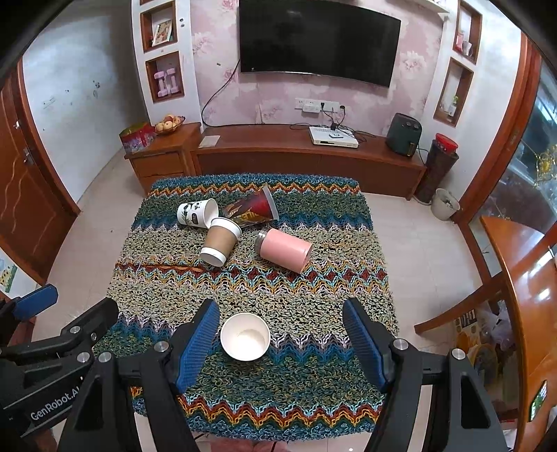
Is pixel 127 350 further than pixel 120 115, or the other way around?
pixel 120 115

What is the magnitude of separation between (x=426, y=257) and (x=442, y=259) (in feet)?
0.55

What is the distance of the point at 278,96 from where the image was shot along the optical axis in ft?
4.37

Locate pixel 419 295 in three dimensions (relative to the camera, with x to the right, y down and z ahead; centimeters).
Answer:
(85.8, 31.0, 111.8)

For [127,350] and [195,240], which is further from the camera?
[195,240]

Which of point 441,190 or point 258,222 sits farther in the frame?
point 441,190

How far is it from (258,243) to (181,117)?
146.0 centimetres

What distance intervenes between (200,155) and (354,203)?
1206mm

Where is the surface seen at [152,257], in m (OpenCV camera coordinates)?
(-0.314, 0.029, 0.454)

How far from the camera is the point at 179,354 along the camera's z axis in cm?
7.3

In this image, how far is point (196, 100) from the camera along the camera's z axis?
123.3 centimetres

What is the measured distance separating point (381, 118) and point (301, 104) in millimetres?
670

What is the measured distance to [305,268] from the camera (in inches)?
17.69

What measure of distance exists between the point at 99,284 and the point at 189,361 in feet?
5.22

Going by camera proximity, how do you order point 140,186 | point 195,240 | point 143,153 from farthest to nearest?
point 140,186 → point 143,153 → point 195,240

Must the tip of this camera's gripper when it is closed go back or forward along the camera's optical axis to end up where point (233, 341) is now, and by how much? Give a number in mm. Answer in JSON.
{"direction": "forward", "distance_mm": 188}

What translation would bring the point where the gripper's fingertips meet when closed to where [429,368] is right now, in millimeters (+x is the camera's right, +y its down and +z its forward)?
(61, 15, -66)

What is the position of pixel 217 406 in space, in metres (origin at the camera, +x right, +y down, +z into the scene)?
(-0.113, 0.281, 0.285)

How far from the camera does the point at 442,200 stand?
1420mm

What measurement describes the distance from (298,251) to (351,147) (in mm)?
1259

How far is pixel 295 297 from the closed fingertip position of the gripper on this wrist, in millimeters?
290

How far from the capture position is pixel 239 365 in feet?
1.09

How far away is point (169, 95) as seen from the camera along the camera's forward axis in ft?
3.82

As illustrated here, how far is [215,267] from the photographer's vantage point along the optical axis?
440mm

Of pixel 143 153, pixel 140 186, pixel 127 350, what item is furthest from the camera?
pixel 140 186

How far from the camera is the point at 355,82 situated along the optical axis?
3.900ft

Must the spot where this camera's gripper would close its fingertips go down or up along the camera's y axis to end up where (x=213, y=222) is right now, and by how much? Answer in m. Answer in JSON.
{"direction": "up", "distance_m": 0.086}
